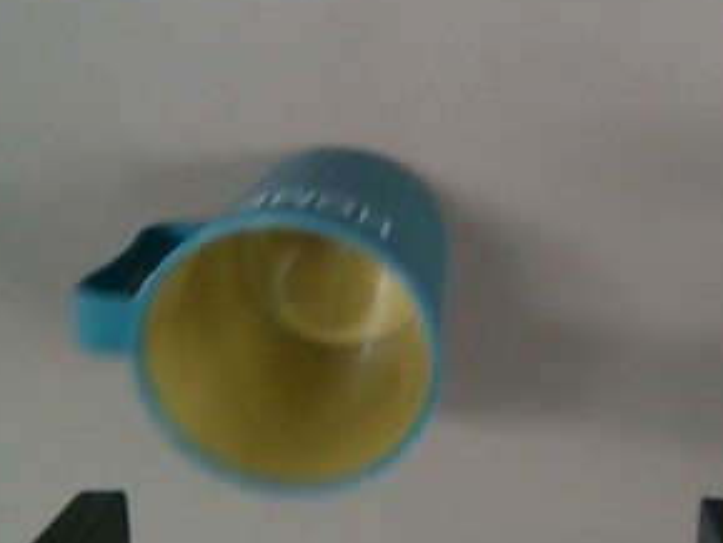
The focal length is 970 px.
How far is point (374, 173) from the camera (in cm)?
31.6
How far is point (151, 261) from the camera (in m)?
0.300
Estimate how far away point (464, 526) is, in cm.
37.7
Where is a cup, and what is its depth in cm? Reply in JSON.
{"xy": [276, 324], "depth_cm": 34.7}
